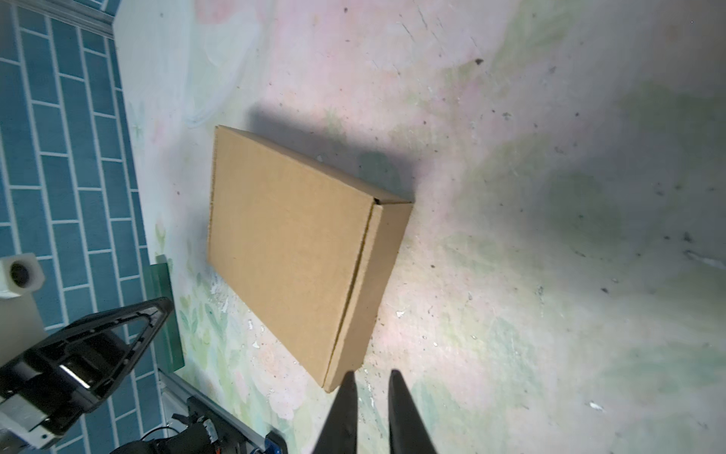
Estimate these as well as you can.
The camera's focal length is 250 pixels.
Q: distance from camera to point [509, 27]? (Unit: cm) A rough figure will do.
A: 13 centimetres
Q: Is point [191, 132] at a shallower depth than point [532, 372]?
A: Nope
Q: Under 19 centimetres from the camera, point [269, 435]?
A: Nope
